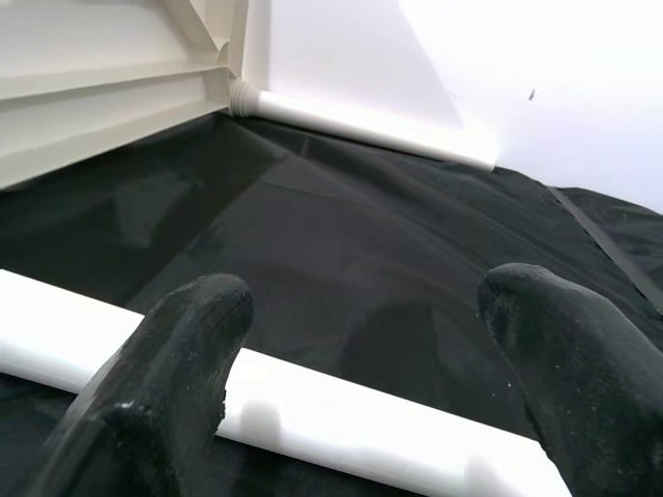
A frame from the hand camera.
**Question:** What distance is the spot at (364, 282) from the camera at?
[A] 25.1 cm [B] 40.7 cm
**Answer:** A

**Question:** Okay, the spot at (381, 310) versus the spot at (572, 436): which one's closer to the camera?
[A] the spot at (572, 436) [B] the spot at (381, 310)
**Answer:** A

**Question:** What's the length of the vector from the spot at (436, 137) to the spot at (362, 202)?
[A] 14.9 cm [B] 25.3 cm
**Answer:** B

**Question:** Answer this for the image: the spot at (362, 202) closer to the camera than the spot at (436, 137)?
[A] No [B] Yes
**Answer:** B

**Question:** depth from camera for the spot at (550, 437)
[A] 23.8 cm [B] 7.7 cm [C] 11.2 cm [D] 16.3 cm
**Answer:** B

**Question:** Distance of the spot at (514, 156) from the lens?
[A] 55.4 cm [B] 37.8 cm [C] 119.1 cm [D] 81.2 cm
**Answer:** A

